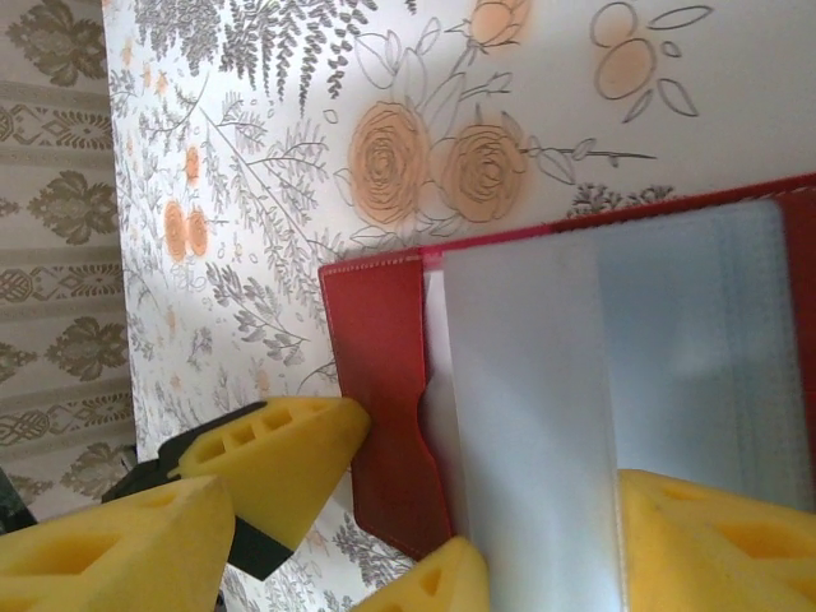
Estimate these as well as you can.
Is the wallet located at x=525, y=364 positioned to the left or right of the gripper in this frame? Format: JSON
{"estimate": "right"}
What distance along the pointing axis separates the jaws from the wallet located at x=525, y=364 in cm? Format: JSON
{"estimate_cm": 2.7}
